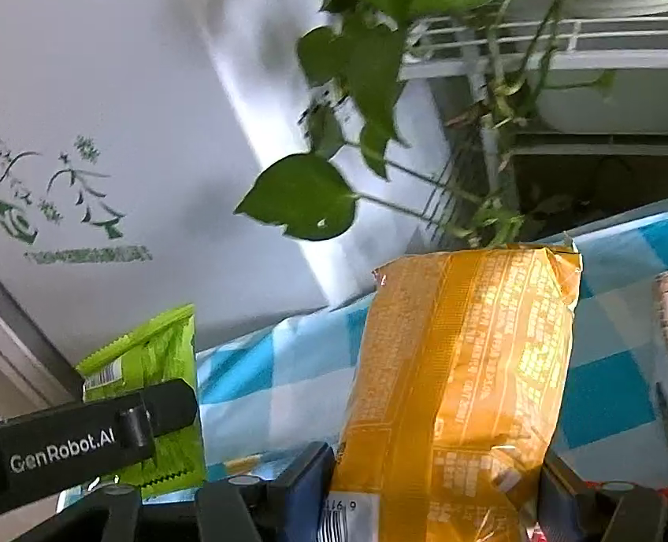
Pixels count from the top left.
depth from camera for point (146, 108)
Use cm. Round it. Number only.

36

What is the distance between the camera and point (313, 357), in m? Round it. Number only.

0.40

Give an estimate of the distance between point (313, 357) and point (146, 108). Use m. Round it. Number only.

0.20

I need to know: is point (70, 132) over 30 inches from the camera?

no

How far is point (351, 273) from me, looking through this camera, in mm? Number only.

448

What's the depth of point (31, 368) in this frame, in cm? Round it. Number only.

79

